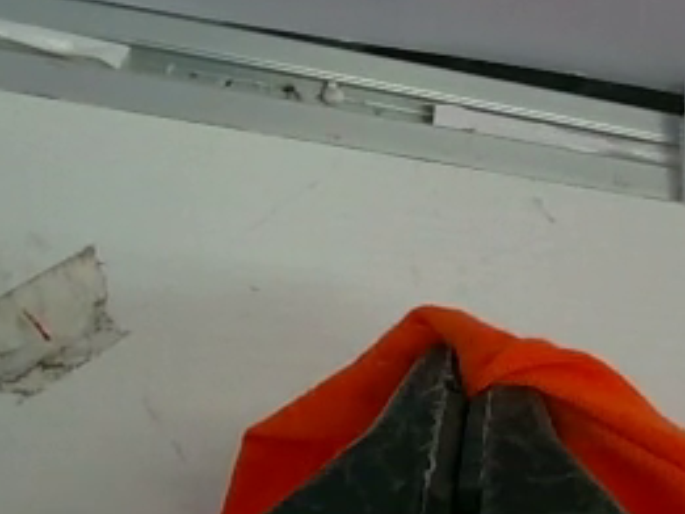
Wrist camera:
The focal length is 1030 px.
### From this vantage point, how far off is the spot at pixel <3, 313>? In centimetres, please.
20.9 centimetres

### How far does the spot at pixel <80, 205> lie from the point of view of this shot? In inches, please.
8.7 inches

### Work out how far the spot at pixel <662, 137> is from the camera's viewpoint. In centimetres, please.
28.6 centimetres

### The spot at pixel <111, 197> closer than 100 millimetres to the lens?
No

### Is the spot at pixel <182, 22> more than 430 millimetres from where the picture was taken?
No

